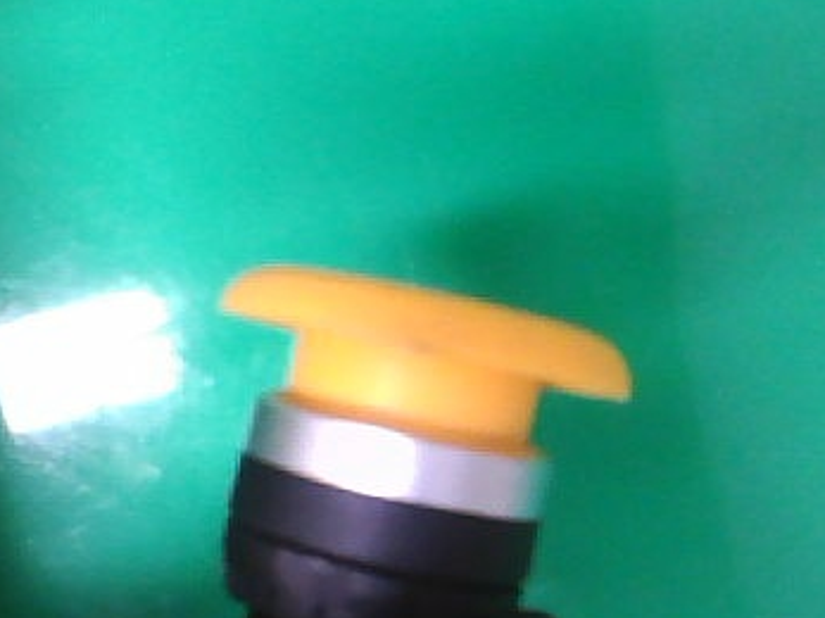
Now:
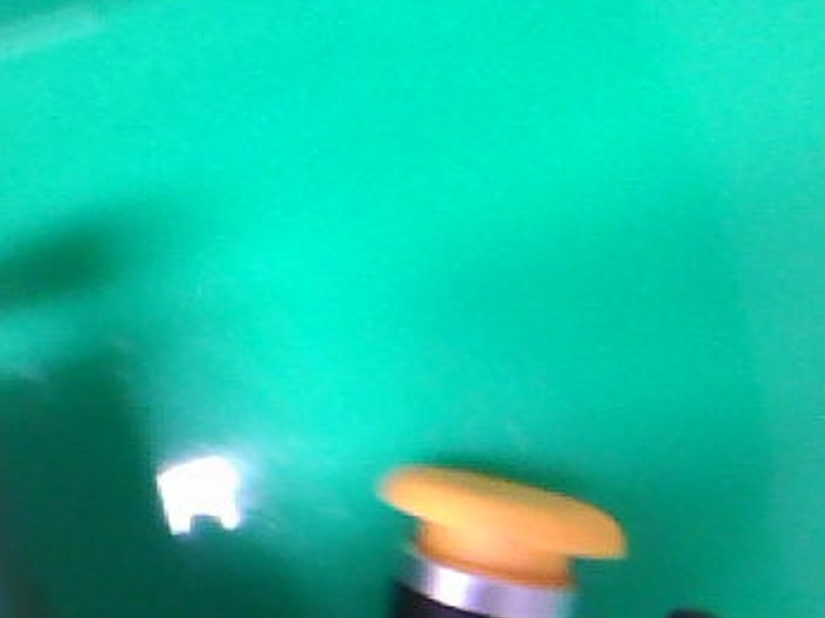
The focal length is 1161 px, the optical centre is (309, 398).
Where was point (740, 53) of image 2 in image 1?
out of view
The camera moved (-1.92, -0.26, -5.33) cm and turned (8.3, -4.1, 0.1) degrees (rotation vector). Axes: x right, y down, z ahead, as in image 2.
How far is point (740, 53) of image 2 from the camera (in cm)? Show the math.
Same point in image 1: out of view, so can't triangulate
Depth ~ 20.7 cm
